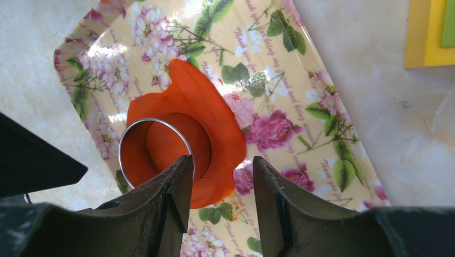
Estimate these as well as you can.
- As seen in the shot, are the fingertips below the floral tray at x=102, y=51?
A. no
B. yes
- B.
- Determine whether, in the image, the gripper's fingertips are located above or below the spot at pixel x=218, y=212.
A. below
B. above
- B.
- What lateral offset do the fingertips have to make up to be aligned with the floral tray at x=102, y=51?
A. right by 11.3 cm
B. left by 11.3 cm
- B.
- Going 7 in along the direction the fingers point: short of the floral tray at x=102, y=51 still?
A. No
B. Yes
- A.
